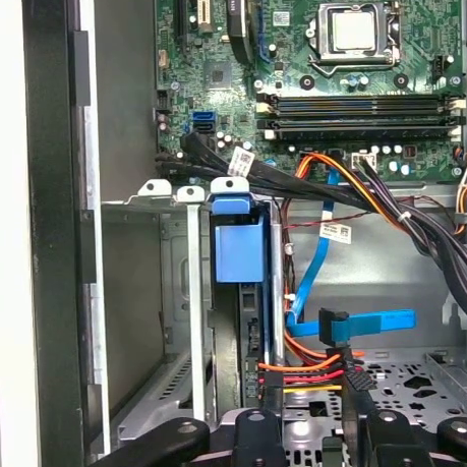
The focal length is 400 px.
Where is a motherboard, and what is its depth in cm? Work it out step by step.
Position in the image: (285, 72)
Endpoints: (157, 83), (462, 83)
Apparent span = 462 − 157 = 305 px
Physical span ≈ 24.7 cm
Distance from the camera = focal length × physical span ÷ apparent span = 400 × 24.7 ÷ 305 = 32.4 cm
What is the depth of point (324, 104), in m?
0.317
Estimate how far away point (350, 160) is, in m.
0.310
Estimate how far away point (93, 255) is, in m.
0.175
